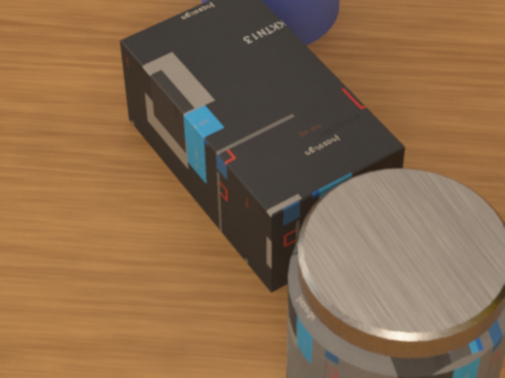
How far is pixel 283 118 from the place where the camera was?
640mm

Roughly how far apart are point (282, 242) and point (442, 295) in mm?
139

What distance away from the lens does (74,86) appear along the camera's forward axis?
735mm

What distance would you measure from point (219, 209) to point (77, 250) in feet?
0.23

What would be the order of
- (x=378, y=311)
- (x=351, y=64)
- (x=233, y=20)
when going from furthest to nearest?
1. (x=351, y=64)
2. (x=233, y=20)
3. (x=378, y=311)

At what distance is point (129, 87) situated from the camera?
2.278ft

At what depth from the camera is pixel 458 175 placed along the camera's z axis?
2.275ft

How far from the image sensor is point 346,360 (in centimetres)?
50.3

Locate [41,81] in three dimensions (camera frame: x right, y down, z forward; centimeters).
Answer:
(-11.1, -5.7, 73.8)

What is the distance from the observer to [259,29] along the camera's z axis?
0.68 m

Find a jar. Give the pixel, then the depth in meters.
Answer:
(398, 281), 0.501 meters

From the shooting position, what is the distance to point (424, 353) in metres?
0.49

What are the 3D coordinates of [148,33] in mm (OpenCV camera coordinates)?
(-50, -75, 677)

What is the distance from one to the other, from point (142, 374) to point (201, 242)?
0.253 feet

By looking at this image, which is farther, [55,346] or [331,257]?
[55,346]

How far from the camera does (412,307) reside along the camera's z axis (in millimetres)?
494

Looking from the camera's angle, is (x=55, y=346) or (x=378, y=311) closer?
(x=378, y=311)

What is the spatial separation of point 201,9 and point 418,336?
25.8 cm
